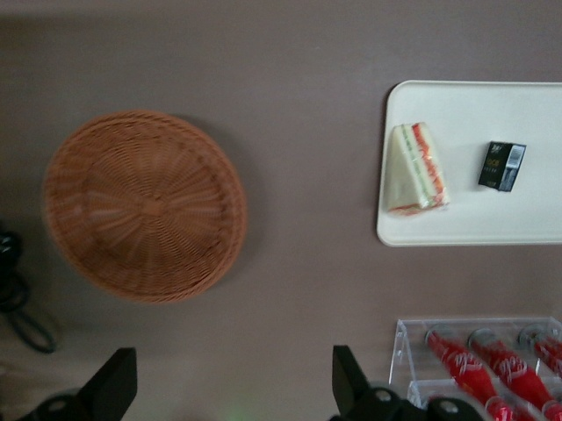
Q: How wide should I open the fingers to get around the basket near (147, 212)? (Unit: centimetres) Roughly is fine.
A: 29 centimetres wide.
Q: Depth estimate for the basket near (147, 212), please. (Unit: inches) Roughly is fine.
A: Close to 21 inches.
